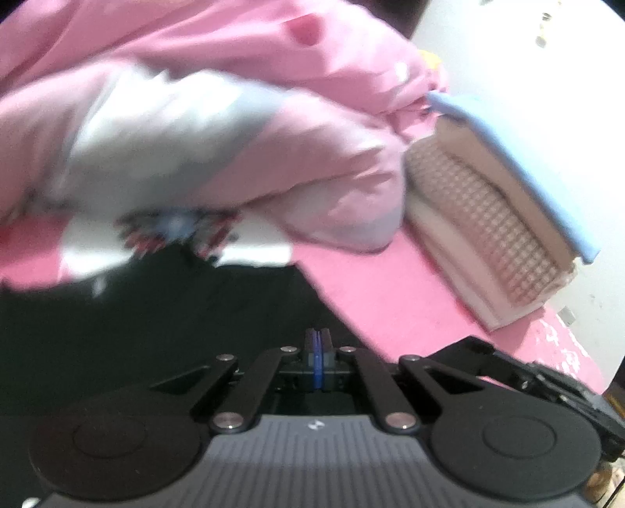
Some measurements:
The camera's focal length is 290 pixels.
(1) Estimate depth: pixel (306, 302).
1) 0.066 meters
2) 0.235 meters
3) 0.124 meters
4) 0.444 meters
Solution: 2) 0.235 meters
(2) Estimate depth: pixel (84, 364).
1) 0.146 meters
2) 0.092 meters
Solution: 1) 0.146 meters
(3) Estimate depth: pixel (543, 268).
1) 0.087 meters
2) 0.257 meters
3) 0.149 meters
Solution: 2) 0.257 meters
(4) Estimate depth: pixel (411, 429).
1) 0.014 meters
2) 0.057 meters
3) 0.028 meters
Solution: 2) 0.057 meters
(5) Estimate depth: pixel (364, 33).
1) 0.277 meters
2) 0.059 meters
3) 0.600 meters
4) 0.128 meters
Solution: 1) 0.277 meters
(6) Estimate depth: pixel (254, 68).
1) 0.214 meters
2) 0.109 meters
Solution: 1) 0.214 meters
